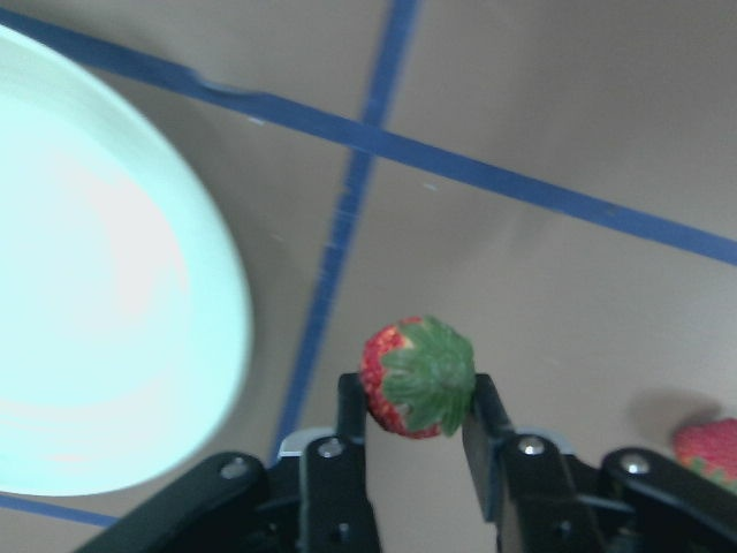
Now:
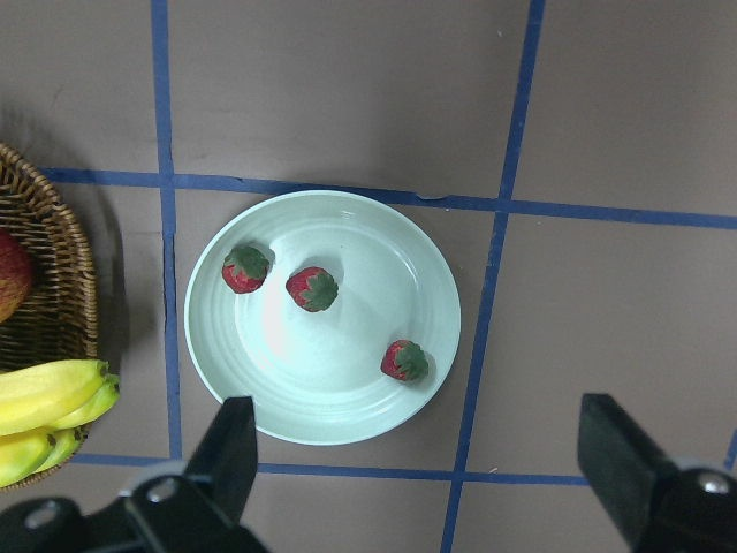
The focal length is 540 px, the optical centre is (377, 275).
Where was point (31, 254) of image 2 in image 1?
out of view
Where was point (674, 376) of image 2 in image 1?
hidden
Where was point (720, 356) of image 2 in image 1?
hidden
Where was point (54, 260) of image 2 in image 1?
out of view
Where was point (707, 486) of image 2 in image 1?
on the gripper
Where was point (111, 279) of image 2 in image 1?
out of view
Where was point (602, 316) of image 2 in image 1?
[510, 369]
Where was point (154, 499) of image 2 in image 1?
on the gripper
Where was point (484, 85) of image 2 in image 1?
out of view
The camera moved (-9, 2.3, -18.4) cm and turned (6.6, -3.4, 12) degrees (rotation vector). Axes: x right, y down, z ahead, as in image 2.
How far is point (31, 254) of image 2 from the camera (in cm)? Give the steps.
In image 1: out of view, so can't triangulate
Depth ≈ 37.7 cm
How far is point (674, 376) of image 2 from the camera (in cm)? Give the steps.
In image 1: hidden, so can't triangulate
Depth ≈ 44.1 cm
